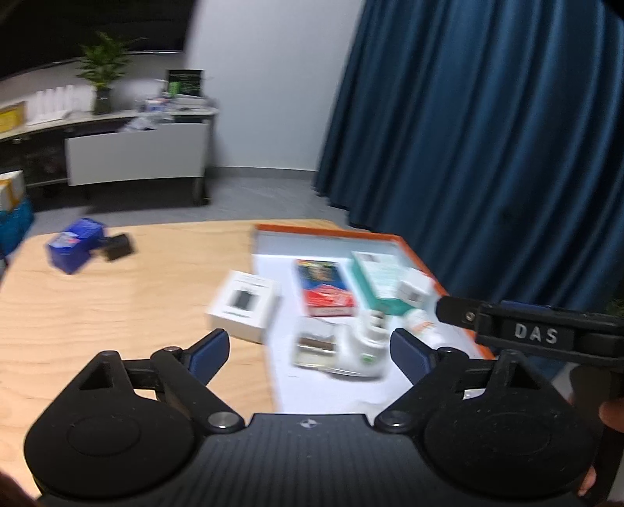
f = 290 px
Input: Give me the depth of the point at <215, 78>.
A. 257 cm B. 58 cm C. 122 cm D. 28 cm
Output: C
Input: If you stretched a string from the point at <74, 210> straight to the point at <293, 249>, how long would it be?
A. 181 cm B. 127 cm
Output: B
Input: Judging from the image, how far is the point at <215, 78> from the point at <432, 169>?
A. 116 cm B. 189 cm
Output: A
Input: Determine whether the point at <74, 210> is positioned at a distance of less than 80 cm from the camera.
A. No B. Yes
Output: A
Input: From where this photo was taken, how far away is the point at <293, 249>?
A. 90 cm B. 133 cm C. 41 cm D. 61 cm
Output: C
